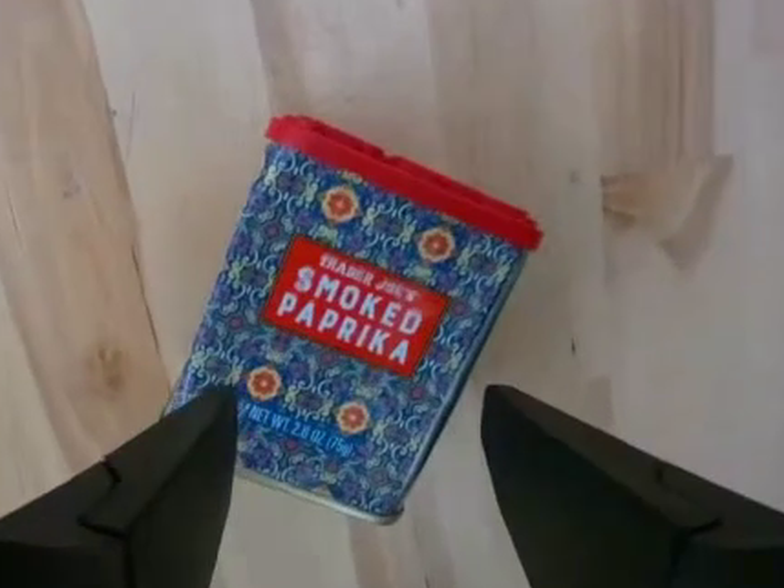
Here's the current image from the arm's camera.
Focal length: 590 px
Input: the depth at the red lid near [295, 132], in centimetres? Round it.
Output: About 12 centimetres.
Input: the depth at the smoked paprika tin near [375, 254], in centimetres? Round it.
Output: About 13 centimetres.
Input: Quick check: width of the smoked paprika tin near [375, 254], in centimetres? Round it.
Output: About 6 centimetres.
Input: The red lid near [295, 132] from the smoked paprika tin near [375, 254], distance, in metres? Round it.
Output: About 0.03 metres.
